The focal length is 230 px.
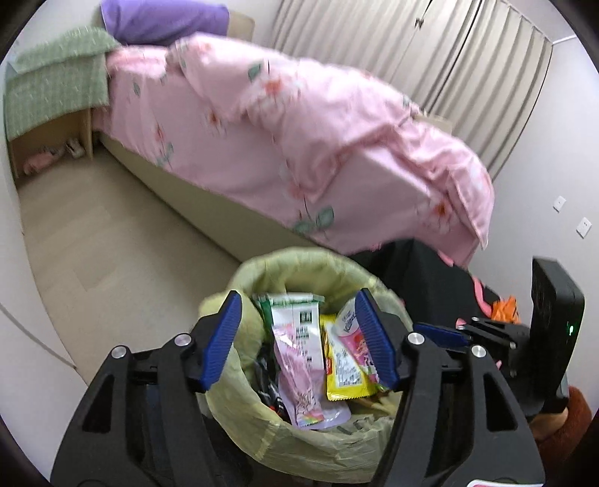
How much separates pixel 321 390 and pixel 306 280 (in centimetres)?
12.8

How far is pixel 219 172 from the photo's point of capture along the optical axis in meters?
0.629

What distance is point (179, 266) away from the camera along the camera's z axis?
2.406 feet

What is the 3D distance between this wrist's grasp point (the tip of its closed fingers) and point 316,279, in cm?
14.3

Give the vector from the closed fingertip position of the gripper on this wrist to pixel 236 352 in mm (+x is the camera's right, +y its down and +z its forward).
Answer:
(-48, 54, 30)

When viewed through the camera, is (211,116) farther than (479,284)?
Yes

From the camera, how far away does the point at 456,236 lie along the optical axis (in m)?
0.421

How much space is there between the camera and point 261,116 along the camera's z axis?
1.278 ft

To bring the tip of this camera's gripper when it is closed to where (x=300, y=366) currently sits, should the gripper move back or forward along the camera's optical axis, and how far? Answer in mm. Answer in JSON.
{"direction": "forward", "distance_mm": 81}

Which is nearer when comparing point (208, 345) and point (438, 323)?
point (208, 345)

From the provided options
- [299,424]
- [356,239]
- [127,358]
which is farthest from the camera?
[356,239]

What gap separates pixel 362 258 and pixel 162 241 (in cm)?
71.9

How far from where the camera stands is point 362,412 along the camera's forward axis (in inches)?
7.12

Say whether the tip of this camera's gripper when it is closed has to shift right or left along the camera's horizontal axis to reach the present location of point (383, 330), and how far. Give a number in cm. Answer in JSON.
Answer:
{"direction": "right", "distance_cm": 3.5}

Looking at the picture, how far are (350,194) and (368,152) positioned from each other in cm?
10.1

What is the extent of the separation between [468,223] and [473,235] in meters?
0.048

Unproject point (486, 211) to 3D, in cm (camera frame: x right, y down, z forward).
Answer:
(38.8, -5.8, 34.8)

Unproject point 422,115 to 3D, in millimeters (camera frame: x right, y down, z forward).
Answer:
(357, -351, 512)

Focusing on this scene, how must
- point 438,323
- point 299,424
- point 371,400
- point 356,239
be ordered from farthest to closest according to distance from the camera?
point 356,239, point 438,323, point 371,400, point 299,424

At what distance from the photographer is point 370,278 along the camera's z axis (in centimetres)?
27.5

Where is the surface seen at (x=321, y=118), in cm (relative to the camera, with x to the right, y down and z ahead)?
(4.4, -22.2, 38.0)

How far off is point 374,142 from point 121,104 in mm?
1104

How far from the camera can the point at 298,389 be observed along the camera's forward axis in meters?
0.195

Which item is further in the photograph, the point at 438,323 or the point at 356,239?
the point at 356,239

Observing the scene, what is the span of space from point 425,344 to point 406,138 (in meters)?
0.488

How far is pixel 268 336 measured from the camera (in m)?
0.229

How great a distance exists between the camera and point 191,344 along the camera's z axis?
7.2cm
